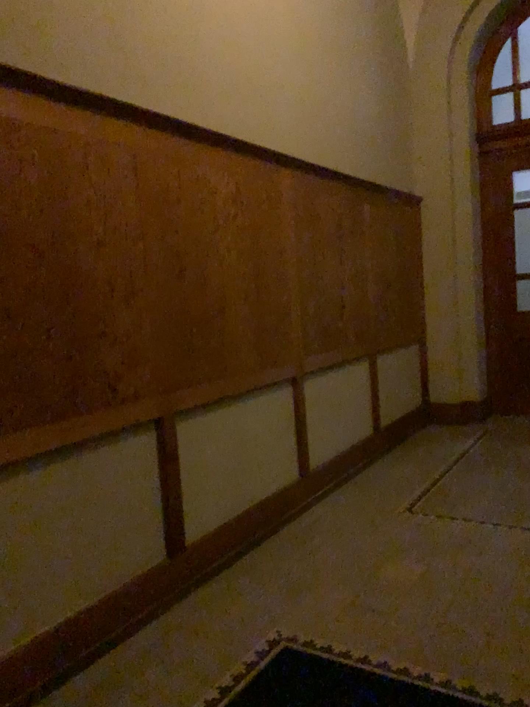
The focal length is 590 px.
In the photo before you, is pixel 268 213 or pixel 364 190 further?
pixel 364 190

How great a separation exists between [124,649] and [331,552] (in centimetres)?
120

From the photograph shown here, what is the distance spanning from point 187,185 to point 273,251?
0.82 m

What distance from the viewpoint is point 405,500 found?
12.6ft

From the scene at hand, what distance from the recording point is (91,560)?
7.90ft

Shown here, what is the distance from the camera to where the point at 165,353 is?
277 cm

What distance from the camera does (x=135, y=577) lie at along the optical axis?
261 cm

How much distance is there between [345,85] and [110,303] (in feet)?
10.3

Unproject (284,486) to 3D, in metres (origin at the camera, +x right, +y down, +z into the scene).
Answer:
(0.13, 0.88, 3.70)

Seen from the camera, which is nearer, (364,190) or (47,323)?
(47,323)

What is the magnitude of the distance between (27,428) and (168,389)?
77 cm

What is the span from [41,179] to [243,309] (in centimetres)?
138

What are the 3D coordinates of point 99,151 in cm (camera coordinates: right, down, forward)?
(-68, -80, 244)

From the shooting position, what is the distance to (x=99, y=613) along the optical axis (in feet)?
7.94

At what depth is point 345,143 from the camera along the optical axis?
4.57 metres

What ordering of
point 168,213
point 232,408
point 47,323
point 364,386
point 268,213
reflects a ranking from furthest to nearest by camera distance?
point 364,386, point 268,213, point 232,408, point 168,213, point 47,323

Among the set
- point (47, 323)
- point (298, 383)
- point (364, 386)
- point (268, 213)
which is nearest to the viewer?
point (47, 323)

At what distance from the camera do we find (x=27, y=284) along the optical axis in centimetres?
214

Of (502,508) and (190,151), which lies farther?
(502,508)

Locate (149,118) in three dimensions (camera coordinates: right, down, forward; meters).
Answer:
(-0.52, -1.04, 2.70)

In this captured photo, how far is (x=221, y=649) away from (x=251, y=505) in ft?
3.52

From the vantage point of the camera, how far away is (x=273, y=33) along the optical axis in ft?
12.2

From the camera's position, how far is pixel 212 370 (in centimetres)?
308
